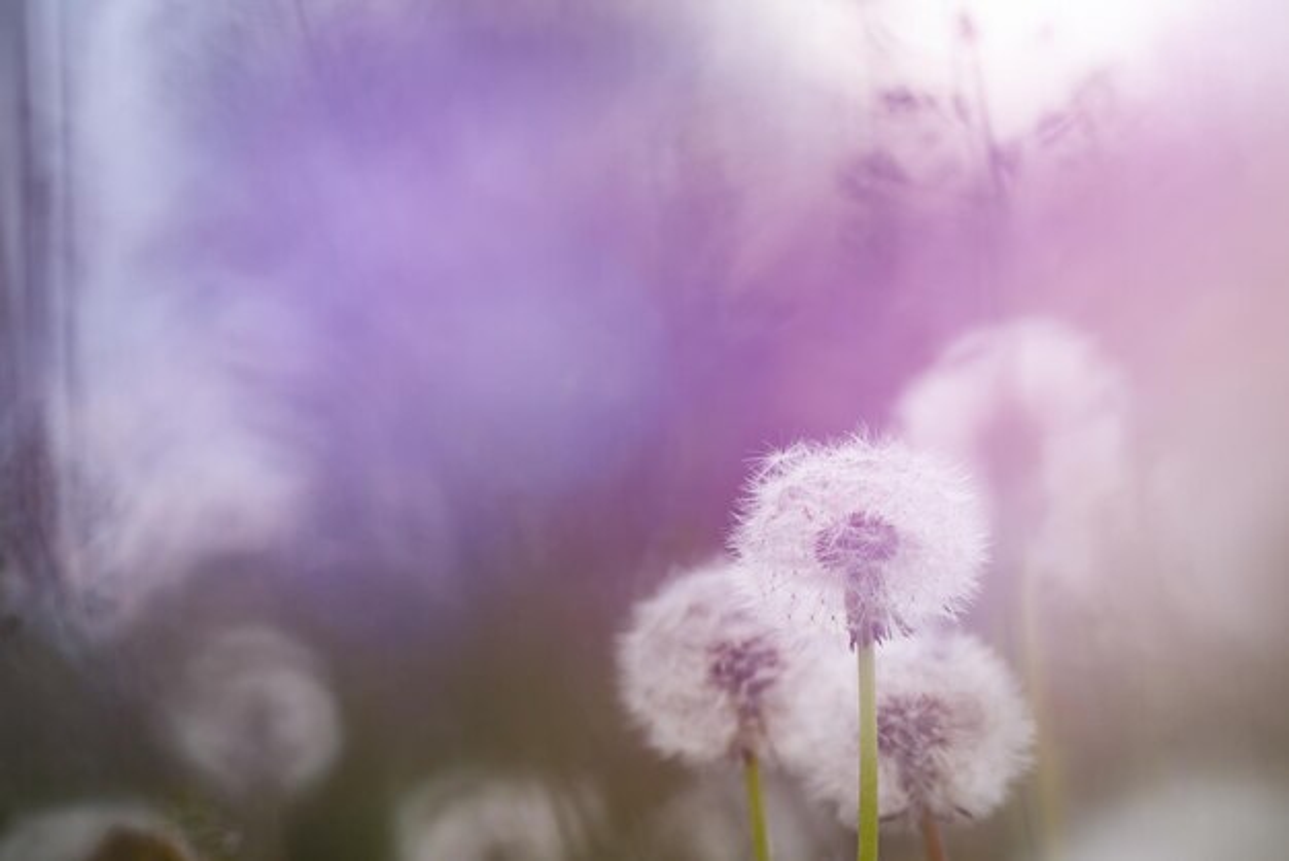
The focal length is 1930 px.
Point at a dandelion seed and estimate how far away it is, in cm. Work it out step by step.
Pixel: (1030, 431)
Edge pixels: (966, 334), (1094, 565)
Span in the image = √((1094 - 966)² + (565 - 334)²) = 264 px
True span ≈ 4.8 cm
Distance = focal length × true span / span in the image = 1930 × 4.8 / 264 = 35.1 cm
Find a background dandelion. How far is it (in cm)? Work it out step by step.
Pixel: (917, 732)
Edge pixels: (789, 736), (1032, 728)
Span in the image = √((1032 - 789)² + (736 - 728)²) = 243 px
True span ≈ 4.3 cm
Distance = focal length × true span / span in the image = 1930 × 4.3 / 243 = 34.2 cm
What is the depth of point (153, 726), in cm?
36.4
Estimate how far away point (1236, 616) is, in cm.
34.6
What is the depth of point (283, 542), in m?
0.368
